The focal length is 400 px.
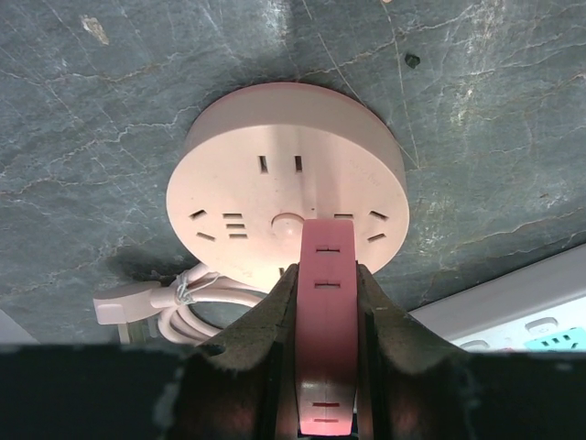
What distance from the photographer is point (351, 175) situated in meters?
0.14

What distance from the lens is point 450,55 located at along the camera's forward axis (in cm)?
13.7

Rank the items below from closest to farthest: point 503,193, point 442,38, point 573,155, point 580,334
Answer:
point 442,38 → point 573,155 → point 503,193 → point 580,334

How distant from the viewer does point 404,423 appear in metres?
0.06

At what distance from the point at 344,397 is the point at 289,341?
0.079 ft

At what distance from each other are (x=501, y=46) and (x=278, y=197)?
97 mm

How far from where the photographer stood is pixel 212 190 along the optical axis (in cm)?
15.6

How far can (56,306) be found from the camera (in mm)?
294

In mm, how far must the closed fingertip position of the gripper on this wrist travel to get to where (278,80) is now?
74

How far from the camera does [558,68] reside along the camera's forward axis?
0.444ft

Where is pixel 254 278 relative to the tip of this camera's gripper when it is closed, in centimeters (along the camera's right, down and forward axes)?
(-3.2, 0.9, 4.8)

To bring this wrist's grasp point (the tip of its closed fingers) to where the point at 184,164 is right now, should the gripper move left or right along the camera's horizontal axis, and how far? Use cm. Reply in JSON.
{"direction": "left", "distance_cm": 5.2}

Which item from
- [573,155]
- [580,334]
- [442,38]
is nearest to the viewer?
[442,38]

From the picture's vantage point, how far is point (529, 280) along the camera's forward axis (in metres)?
0.21

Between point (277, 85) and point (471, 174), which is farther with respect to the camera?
point (471, 174)

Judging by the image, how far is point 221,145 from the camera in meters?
0.14

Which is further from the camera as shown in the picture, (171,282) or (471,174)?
(171,282)

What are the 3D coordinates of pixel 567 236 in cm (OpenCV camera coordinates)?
(14.8, 0.9, 19.9)

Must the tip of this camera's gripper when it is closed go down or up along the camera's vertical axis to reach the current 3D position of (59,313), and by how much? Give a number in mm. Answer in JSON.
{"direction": "down", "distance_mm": 47}

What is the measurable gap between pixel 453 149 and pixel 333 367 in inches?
4.37

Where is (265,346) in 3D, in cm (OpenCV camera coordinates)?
(-0.5, 2.4, 7.5)

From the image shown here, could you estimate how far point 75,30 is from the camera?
0.479 feet

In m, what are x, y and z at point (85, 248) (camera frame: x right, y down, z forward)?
(-0.119, 0.017, 0.241)

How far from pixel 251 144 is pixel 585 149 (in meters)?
0.14

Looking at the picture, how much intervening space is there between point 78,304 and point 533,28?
307 mm

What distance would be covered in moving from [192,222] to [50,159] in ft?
0.25

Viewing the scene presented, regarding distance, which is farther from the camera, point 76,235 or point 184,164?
point 76,235
